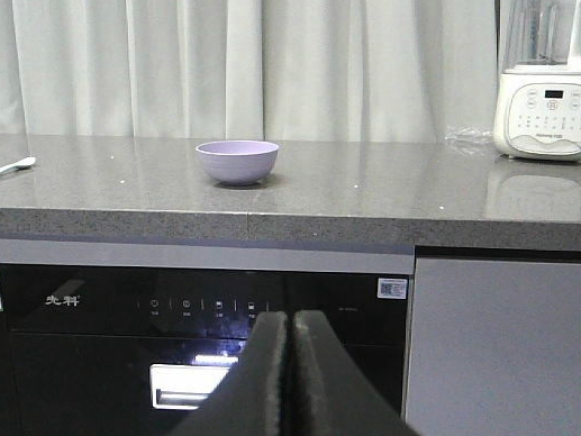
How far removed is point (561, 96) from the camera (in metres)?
1.025

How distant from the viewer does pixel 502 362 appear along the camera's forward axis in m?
0.798

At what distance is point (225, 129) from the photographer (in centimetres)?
137.8

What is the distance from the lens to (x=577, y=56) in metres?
1.051

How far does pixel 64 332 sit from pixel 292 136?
2.394ft

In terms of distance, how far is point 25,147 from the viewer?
1227mm

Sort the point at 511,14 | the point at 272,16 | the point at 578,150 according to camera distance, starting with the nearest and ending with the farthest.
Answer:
the point at 578,150 < the point at 511,14 < the point at 272,16

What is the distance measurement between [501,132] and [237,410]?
113.5cm

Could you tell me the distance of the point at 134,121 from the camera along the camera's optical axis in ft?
4.534

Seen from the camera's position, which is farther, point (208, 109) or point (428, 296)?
point (208, 109)

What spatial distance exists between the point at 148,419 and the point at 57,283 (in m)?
0.254

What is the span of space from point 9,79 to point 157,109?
1.220 feet

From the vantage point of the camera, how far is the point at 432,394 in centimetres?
82.4

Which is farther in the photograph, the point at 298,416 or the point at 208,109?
the point at 208,109

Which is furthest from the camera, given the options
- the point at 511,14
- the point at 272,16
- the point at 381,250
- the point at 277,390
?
the point at 272,16

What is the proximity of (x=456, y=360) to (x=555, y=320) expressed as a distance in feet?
0.471

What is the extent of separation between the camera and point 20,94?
1398mm

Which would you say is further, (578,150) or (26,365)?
(578,150)

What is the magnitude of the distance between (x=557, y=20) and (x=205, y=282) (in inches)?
33.55

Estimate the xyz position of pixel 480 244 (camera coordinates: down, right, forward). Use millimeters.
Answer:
(35, 248, 733)

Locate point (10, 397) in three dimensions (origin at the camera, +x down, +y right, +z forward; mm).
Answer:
(279, -434, 881)

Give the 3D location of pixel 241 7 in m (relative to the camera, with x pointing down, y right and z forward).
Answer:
(-0.481, -0.112, 1.279)

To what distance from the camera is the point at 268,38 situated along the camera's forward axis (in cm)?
131.8
